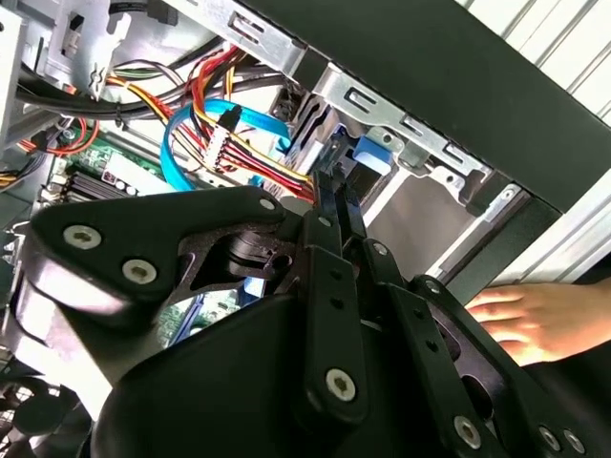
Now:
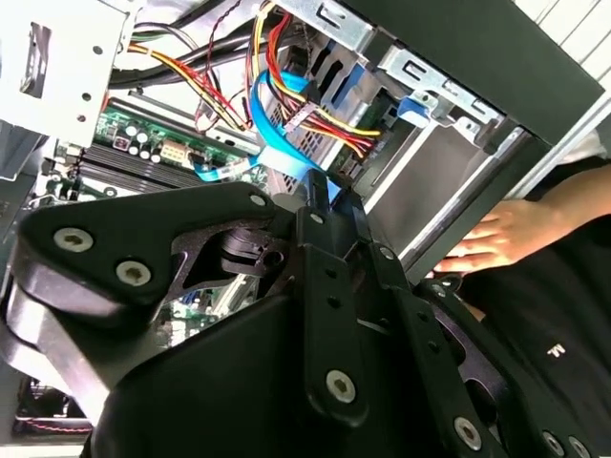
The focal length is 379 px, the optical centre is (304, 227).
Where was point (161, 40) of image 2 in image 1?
[156, 78]
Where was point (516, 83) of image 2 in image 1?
[498, 125]
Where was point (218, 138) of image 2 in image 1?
[210, 182]
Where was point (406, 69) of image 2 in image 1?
[349, 97]
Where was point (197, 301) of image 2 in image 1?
hidden
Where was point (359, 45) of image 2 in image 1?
[287, 65]
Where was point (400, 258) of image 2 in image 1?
hidden
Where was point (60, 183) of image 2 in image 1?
hidden
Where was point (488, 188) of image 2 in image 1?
[476, 259]
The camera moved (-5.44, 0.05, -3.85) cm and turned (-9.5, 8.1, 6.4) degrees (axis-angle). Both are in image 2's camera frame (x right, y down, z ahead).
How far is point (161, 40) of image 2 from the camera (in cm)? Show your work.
In image 1: (156, 78)
Lens distortion: small
Corrected for the turn = (156, 78) rotated by (9.5, -8.1, -6.4) degrees = (51, 9)
Shift in x = 51 - 161 = -110 px
Pixels from centre = 51 - 304 = -253 px
Depth = (focal length × move right - pixels from centre × move ahead) / shift = (379 × (-5.44) - (-253) × (-3.85)) / (-110) = (-2061.76 - 974.05) / (-110) = -3035.81 / (-110) = 27.6 cm
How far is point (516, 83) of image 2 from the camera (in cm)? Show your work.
In image 1: (498, 125)
Lens distortion: small
Corrected for the turn = (498, 125) rotated by (9.5, -8.1, -6.4) degrees = (429, 44)
Shift in x = 429 - 516 = -87 px
Pixels from centre = 429 - 304 = 125 px
Depth = (focal length × move right - pixels from centre × move ahead) / shift = (379 × (-5.44) - 125 × (-3.85)) / (-87) = (-2061.76 - (-481.25)) / (-87) = -1580.51 / (-87) = 18.2 cm
